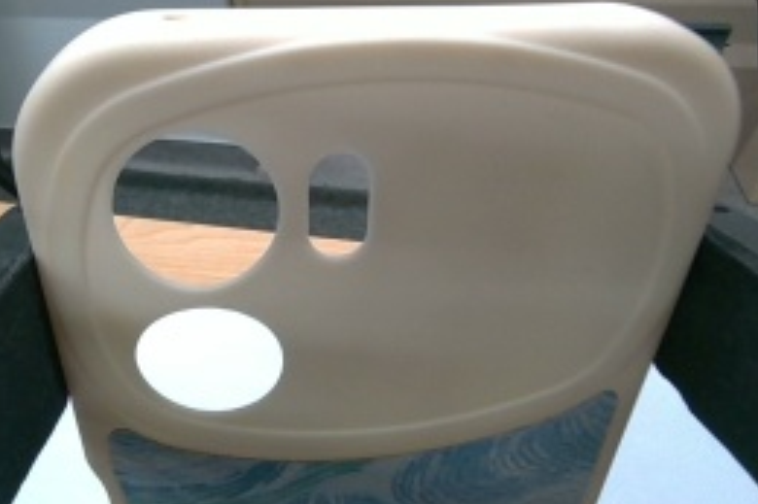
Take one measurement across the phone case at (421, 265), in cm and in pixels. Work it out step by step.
Physical span ≈ 7.6 cm
Edge pixels: (39, 265), (686, 265)
Span in the image = 686 - 39 = 647 px
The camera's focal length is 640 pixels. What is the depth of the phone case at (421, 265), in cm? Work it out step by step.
Distance = focal length × physical span / span in the image = 640 × 7.6 / 647 = 7.5 cm
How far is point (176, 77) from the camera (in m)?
0.061
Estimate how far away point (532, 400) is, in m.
0.080
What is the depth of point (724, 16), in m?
1.199
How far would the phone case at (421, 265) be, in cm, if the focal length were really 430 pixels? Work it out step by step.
Distance = focal length × physical span / span in the image = 430 × 7.6 / 647 = 5.1 cm
